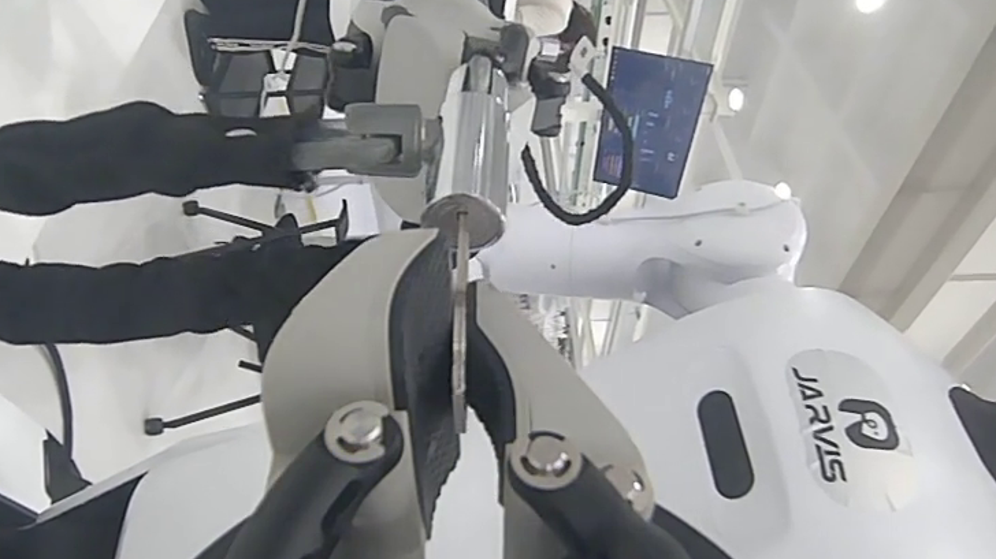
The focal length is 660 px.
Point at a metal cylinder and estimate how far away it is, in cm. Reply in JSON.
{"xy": [472, 185], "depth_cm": 14.1}
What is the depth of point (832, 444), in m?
0.357
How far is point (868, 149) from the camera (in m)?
4.074
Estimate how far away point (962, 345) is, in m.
4.236
